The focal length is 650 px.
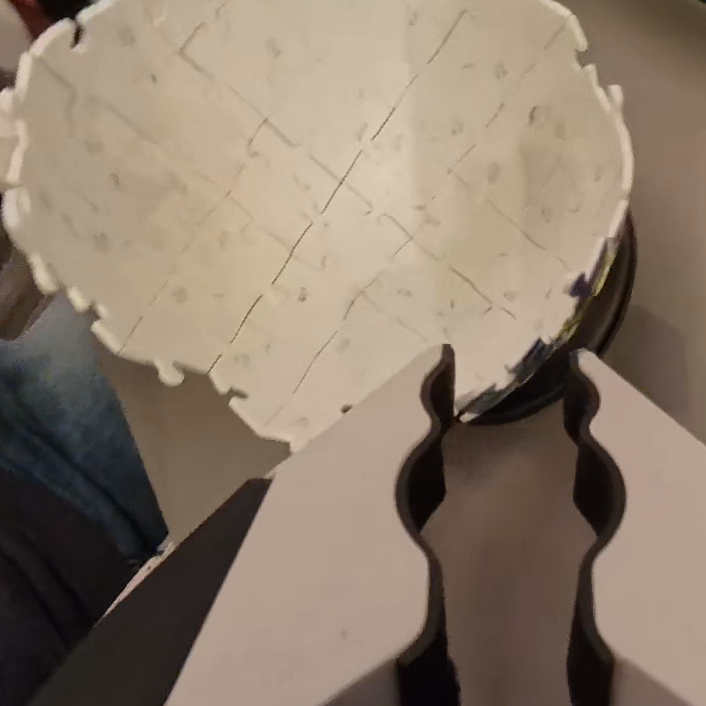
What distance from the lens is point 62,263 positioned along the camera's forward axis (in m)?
0.158

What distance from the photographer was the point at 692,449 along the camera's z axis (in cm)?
9.0

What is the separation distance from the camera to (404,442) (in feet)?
0.335

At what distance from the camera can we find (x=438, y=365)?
0.402 ft

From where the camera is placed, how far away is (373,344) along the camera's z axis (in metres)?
0.189

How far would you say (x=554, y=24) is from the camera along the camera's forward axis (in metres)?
0.146

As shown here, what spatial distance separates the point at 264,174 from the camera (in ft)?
0.616

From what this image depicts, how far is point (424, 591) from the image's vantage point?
75 mm
